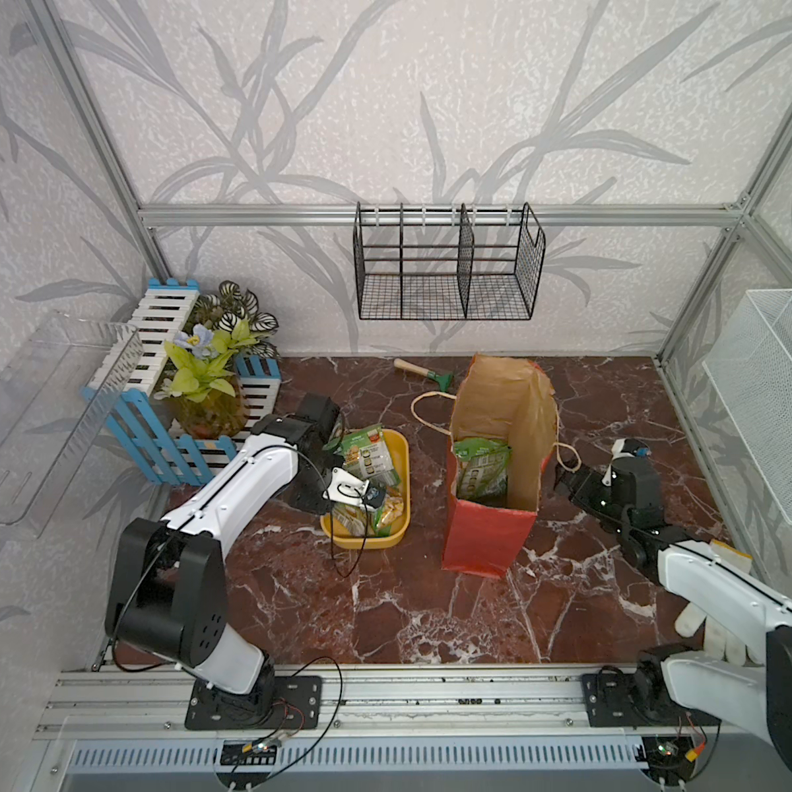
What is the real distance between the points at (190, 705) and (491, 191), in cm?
103.1
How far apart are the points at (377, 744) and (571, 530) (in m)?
0.494
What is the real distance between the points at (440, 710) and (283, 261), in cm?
90.4
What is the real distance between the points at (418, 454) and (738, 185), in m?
0.827
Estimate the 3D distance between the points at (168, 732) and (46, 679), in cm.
21.5
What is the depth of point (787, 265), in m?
0.849
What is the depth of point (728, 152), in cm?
89.4
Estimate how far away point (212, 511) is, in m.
0.492
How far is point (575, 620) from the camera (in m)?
0.835
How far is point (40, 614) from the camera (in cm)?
74.1
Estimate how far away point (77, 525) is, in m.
0.825
